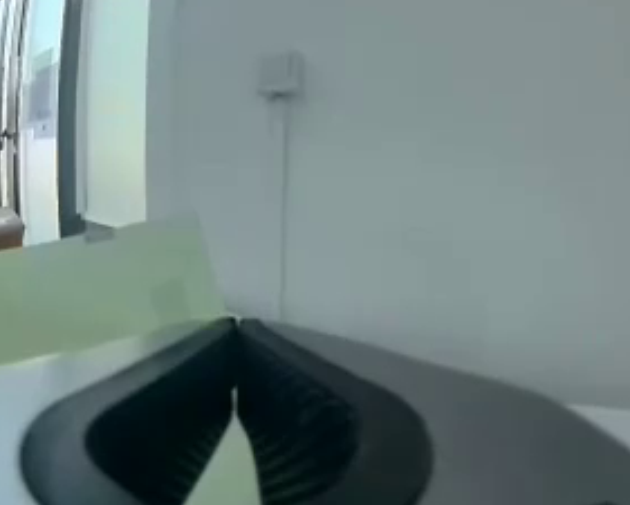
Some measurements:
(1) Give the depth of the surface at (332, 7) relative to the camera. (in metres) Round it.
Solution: About 0.51 m
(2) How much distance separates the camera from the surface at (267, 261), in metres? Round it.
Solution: About 0.69 m
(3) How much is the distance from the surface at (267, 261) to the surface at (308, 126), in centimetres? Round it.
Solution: About 28 cm
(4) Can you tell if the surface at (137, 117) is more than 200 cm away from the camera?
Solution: No
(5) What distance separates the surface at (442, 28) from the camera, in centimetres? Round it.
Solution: About 46 cm
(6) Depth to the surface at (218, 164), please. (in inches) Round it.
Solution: About 27 in
